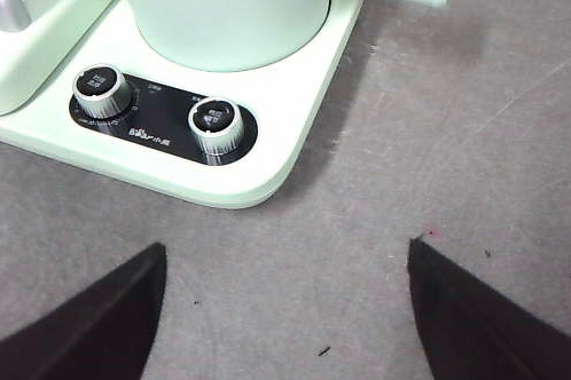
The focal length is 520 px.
Q1. What direction, left or right, puts the gripper in line with the steamer near (229, 6)?
A) left
B) right
A1. A

Q2. What distance separates the steamer near (229, 6) from the camera?
A) 321 mm
B) 215 mm
A2. A

Q3. To aim the TCP right at the steamer near (229, 6), is that up or down in the image?
A) down
B) up
A3. B

